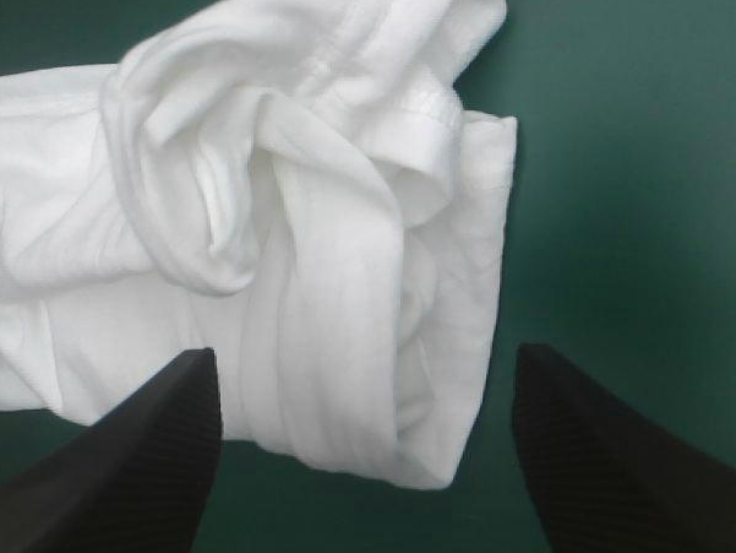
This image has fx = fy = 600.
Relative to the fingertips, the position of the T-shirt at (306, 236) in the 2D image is higher.
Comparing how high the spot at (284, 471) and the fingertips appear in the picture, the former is lower.
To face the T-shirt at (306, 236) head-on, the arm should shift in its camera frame up.
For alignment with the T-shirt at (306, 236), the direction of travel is left.
